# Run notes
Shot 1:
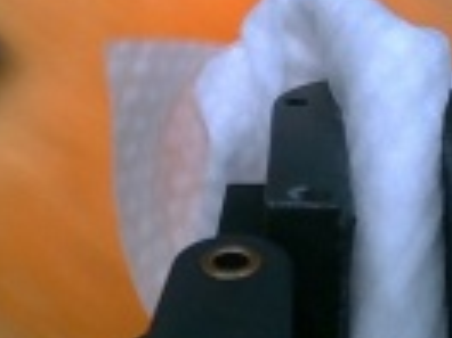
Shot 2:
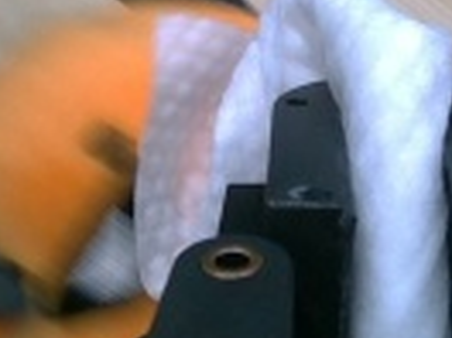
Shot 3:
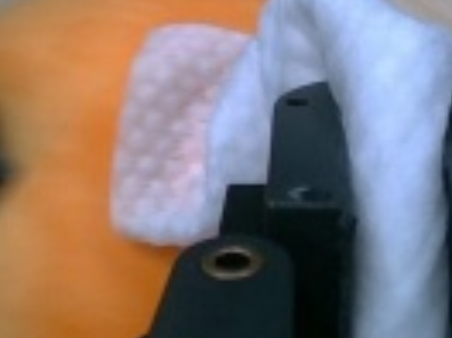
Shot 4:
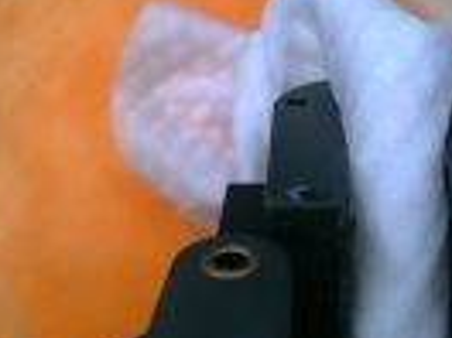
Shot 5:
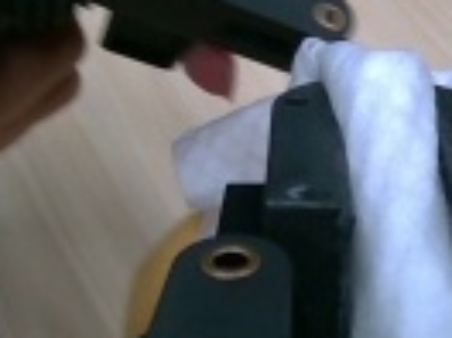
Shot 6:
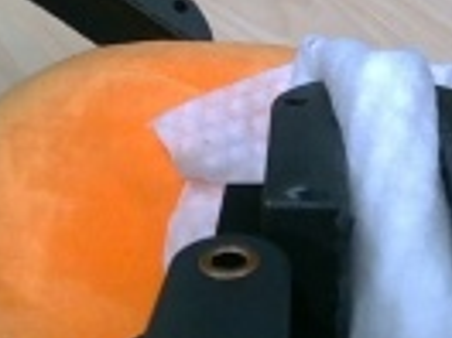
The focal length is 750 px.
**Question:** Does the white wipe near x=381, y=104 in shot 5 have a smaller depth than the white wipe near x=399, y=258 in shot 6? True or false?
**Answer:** False

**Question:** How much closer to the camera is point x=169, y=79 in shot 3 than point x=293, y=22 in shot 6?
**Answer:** 193 millimetres

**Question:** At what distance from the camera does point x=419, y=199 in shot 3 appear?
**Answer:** 83 millimetres

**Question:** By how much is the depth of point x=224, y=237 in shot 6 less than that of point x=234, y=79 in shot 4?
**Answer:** 37 millimetres

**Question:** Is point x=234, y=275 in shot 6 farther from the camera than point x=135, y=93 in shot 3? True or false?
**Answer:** False

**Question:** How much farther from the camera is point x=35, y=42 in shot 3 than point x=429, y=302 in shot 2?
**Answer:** 47 millimetres

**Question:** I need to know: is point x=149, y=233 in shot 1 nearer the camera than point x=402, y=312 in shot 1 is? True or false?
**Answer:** False

